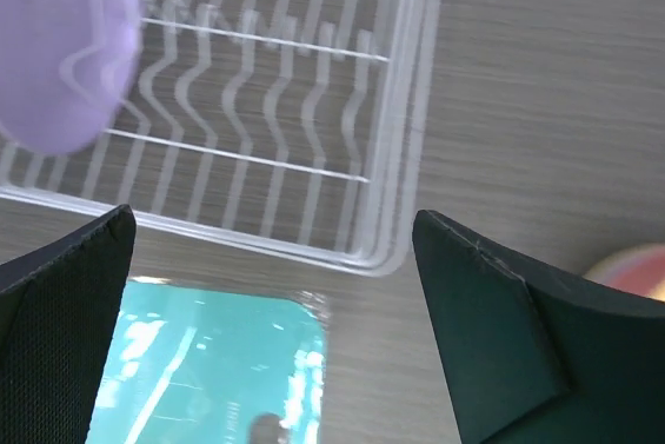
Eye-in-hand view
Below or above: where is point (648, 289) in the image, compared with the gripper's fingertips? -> Below
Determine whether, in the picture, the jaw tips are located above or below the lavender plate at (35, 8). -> Below
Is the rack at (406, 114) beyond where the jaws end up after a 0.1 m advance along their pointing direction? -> Yes
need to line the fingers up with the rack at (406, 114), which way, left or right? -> right
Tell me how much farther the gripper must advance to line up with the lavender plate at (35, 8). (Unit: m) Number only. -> 0.190
